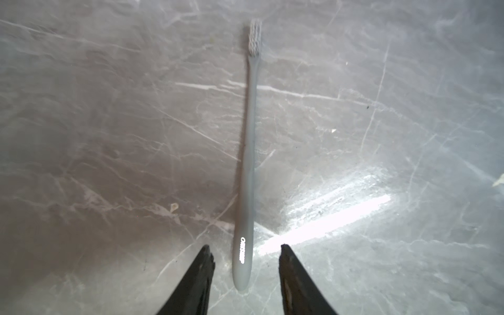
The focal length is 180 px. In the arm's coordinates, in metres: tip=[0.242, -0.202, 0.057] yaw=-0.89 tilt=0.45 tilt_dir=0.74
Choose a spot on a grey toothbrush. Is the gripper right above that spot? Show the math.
Grey toothbrush: at (244, 225)
Spot straight below the gripper: (248, 221)
Gap right in the image ≈ -0.003 m
Gap up in the image ≈ -0.002 m
Image right, in the arm's axes = (cos(yaw), sin(yaw)) = (cos(-0.89), sin(-0.89)) = (0.629, -0.777)
Image up, in the arm's axes = (-sin(yaw), cos(yaw)) = (0.777, 0.629)
Move = gap right · image right + gap up · image up = -0.003 · (0.629, -0.777) + (-0.002) · (0.777, 0.629) = (-0.003, 0.001) m
New position = tip + move = (0.242, -0.202) + (-0.003, 0.001) = (0.239, -0.201) m
Length of the move = √((-0.003)² + 0.001²) = 0.003 m
Lined up (within 0.02 m)? 0.003 < 0.02, so yes
